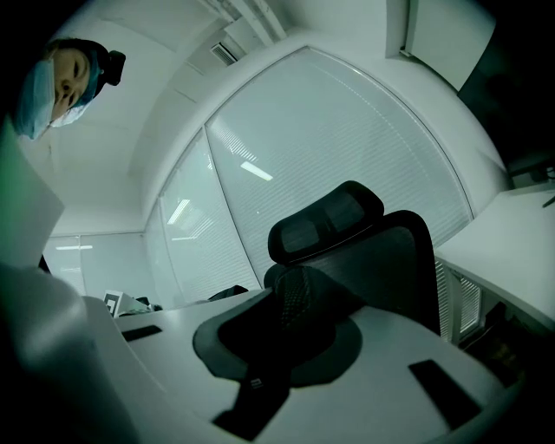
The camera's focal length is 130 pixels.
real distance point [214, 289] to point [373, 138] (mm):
1408
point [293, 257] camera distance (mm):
426
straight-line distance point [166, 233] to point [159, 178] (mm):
951
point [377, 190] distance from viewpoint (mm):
490
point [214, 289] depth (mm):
917
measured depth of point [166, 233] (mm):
1320
